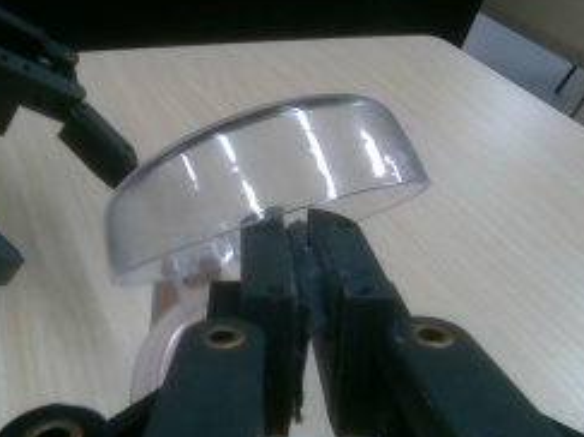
Estimate how far the spot at pixel (138, 126) lies from the spot at pixel (200, 351) in the physical scene.
36.1cm.

what is distance of the spot at pixel (479, 366) to the camera
6.6cm.

how far away is the spot at pixel (416, 126) from the camera in this shot
48.6cm.

